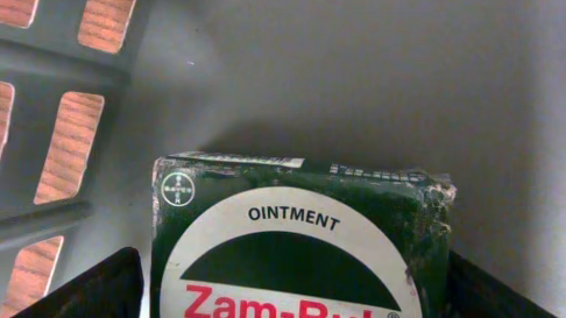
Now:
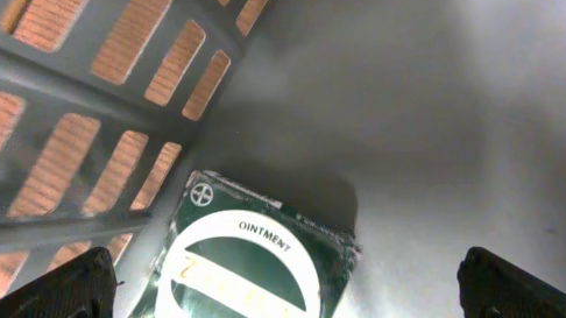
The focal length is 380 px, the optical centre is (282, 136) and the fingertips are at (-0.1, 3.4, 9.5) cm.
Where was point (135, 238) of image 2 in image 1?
[71, 241]
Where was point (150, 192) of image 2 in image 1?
[70, 173]
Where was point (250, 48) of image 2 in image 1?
out of view
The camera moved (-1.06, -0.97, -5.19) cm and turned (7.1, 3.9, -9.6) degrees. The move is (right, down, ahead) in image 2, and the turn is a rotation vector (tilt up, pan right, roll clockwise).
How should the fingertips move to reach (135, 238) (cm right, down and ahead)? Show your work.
Same point in image 1: (71, 241)
Lens distortion: small
Corrected for the turn = (71, 241) rotated by (-7.1, -3.9, 9.6) degrees = (7, 257)
Disparity in x = 7 - 135 = -128 px
Pixels from centre = 7 - 282 = -275 px
Depth = (focal length * move right - pixels from centre * move ahead) / disparity = (380 * (-1.06) - (-275) * (-5.19)) / (-128) = (-402.8 - 1427.25) / (-128) = -1830.05 / (-128) = 14.3 cm
Right of the camera = (x - centre x) * depth / focal length = (135 - 282) * 14.3 / 380 = -5.5 cm
Down from the camera = (y - centre y) * depth / focal length = (238 - 136) * 14.3 / 380 = 3.8 cm
Offset = (right, down, depth) - fingertips = (-5.5, 3.8, 14.3) - (-0.1, 3.4, 9.5) = (-5.4, 0.4, 4.8) cm
Between the fingers? no
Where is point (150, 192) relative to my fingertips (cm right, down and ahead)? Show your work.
Same point in image 1: (70, 173)
Lens distortion: small
Corrected for the turn = (70, 173) rotated by (-7.1, -3.9, 9.6) degrees = (24, 183)
Disparity in x = 24 - 150 = -126 px
Pixels from centre = 24 - 282 = -258 px
Depth = (focal length * move right - pixels from centre * move ahead) / disparity = (380 * (-1.06) - (-258) * (-5.19)) / (-126) = (-402.8 - 1339.02) / (-126) = -1741.82 / (-126) = 13.8 cm
Right of the camera = (x - centre x) * depth / focal length = (150 - 282) * 13.8 / 380 = -4.8 cm
Down from the camera = (y - centre y) * depth / focal length = (192 - 136) * 13.8 / 380 = 2.0 cm
Offset = (right, down, depth) - fingertips = (-4.8, 2.0, 13.8) - (-0.1, 3.4, 9.5) = (-4.7, -1.4, 4.3) cm
Between the fingers? no
